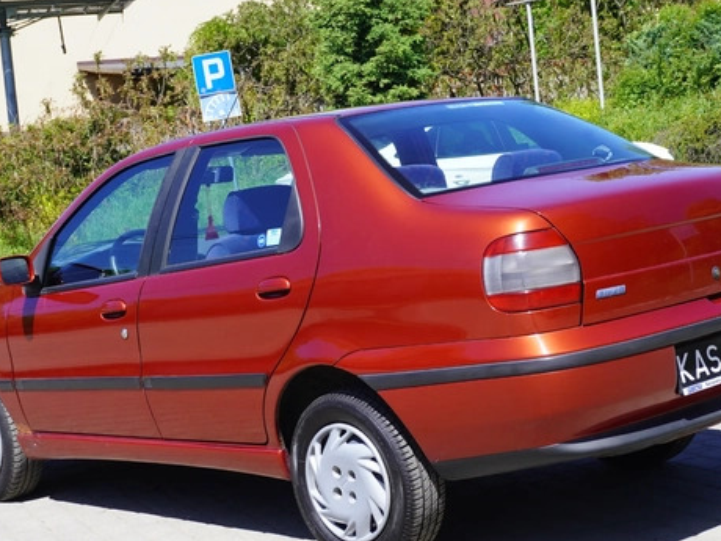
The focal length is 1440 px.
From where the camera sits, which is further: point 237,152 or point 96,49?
point 96,49

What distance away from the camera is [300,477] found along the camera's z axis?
18.0 ft

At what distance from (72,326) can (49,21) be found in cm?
4014

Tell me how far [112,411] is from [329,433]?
1.44 m

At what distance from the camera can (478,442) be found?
490 centimetres

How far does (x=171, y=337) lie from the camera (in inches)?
234

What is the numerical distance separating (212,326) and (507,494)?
159 centimetres

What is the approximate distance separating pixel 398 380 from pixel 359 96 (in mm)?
23280

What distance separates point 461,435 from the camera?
4.92 meters

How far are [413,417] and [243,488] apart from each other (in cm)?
236

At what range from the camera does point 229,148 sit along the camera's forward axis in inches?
239

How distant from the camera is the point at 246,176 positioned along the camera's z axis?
6009 millimetres

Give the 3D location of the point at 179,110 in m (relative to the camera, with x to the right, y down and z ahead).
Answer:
(-3.46, -3.05, 27.55)

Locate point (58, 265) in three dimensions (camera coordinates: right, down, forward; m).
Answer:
(-1.44, -0.02, 6.90)

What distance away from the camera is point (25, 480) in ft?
24.2

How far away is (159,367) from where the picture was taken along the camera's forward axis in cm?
604

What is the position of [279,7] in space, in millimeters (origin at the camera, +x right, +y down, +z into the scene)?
(-1767, -5764, 31530)

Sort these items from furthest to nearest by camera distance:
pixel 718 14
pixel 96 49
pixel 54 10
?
pixel 96 49 → pixel 54 10 → pixel 718 14

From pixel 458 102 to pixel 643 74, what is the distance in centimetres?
1856

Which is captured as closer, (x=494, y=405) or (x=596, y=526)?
(x=494, y=405)

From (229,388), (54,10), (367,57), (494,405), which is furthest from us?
(54,10)

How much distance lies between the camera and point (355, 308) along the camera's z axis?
517 cm

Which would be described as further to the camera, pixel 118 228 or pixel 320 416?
pixel 118 228
